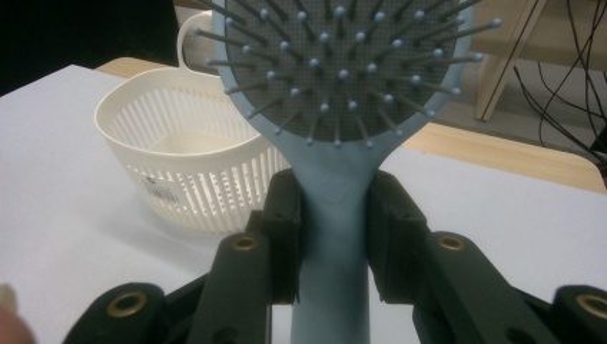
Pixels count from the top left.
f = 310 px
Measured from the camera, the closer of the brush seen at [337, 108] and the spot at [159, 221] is the brush seen at [337, 108].
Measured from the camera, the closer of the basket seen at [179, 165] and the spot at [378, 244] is the spot at [378, 244].
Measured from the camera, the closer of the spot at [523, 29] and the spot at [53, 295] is the spot at [53, 295].
